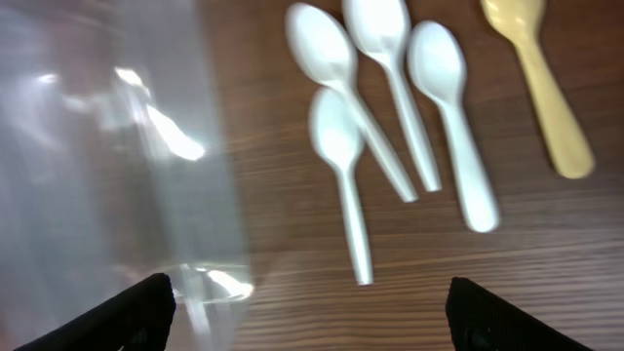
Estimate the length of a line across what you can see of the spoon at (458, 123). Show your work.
Actual size: about 16.3 cm
Opposite edges: (421, 23), (497, 225)
Size in pixels = sqrt((497 - 421)^2 + (225 - 23)^2) = 216 px
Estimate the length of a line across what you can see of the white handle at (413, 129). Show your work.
Actual size: about 9.8 cm
Opposite edges: (393, 69), (434, 190)
Size in pixels = sqrt((434 - 393)^2 + (190 - 69)^2) = 128 px
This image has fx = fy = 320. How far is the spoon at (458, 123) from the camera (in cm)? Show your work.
Depth = focal length * actual size / size in pixels = 320 * 16.3 / 216 = 24.1 cm
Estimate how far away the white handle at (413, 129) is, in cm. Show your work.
Depth = focal length * actual size / size in pixels = 320 * 9.8 / 128 = 24.5 cm
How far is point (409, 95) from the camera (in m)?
0.237
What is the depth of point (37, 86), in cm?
29.2
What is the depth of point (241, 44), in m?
0.251
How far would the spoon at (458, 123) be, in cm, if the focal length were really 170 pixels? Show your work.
Depth = focal length * actual size / size in pixels = 170 * 16.3 / 216 = 12.8 cm
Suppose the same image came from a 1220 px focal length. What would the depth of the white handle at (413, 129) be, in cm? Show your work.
Depth = focal length * actual size / size in pixels = 1220 * 9.8 / 128 = 93.4 cm
